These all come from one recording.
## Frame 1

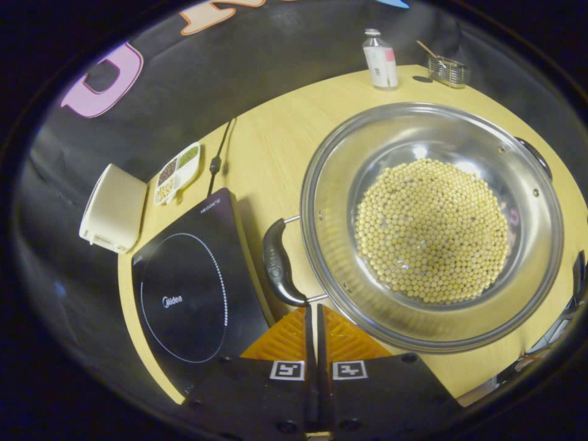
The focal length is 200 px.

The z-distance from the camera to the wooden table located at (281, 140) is 33.5 cm.
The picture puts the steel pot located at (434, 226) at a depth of 18.1 cm.
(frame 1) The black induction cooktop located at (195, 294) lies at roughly 19.9 cm from the camera.
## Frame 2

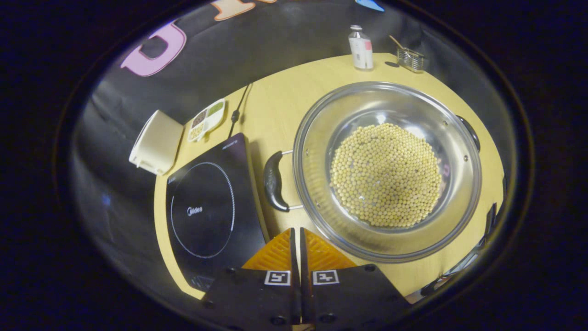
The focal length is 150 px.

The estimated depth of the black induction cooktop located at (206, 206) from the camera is 21.1 cm.
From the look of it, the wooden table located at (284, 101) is 33.8 cm from the camera.
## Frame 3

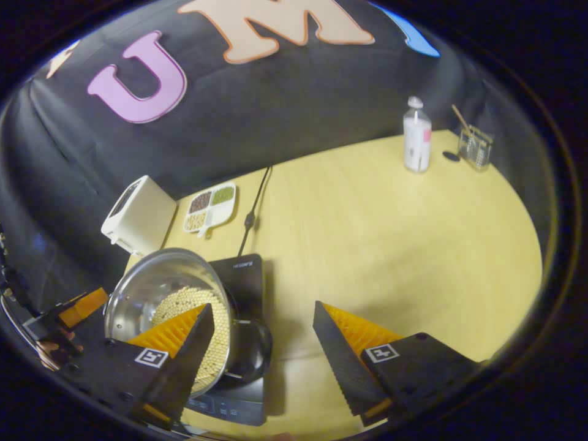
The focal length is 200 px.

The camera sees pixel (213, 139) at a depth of 43.4 cm.
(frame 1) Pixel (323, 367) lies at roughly 6.5 cm from the camera.
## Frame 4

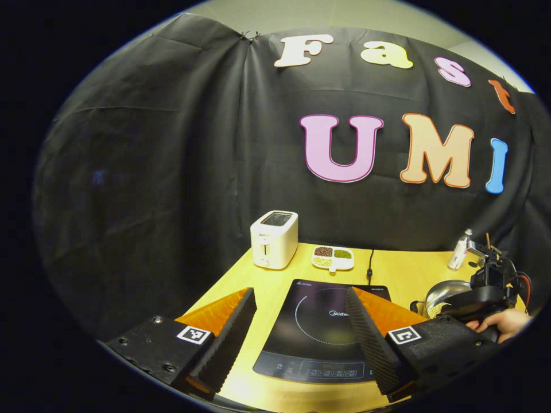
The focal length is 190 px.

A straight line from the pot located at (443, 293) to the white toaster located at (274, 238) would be 55.8 cm long.
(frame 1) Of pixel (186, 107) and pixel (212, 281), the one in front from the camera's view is pixel (212, 281).
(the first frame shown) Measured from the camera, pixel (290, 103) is 39.5 cm away.
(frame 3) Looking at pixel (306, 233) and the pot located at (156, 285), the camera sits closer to the pot located at (156, 285).
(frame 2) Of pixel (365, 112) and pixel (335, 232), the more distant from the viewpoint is pixel (365, 112).
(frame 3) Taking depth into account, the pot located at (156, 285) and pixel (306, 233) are 28.8 cm apart.
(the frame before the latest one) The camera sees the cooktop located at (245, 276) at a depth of 28.3 cm.
